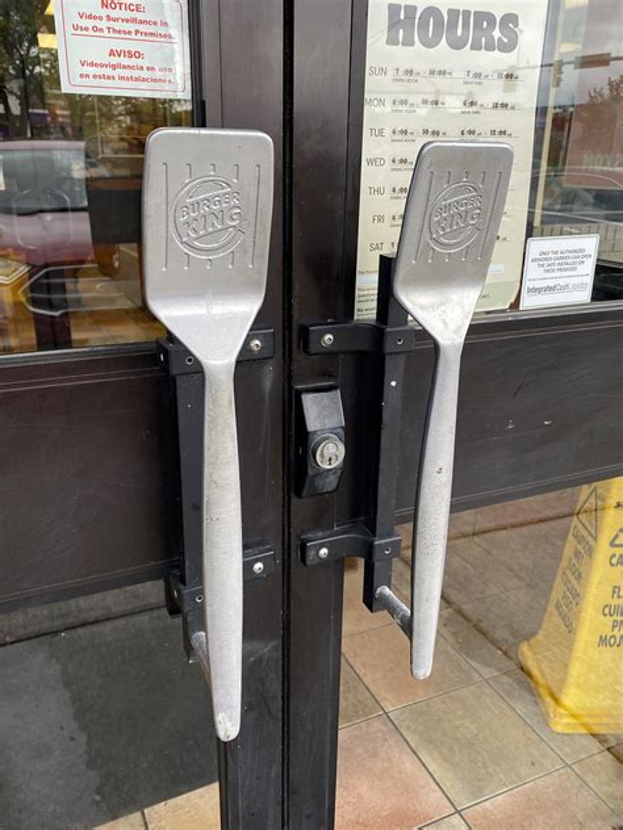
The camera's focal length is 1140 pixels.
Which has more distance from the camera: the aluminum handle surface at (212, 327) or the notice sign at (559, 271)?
the notice sign
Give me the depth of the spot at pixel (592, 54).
46.2 inches
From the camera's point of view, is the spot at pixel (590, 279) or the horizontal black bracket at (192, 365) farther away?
the spot at pixel (590, 279)
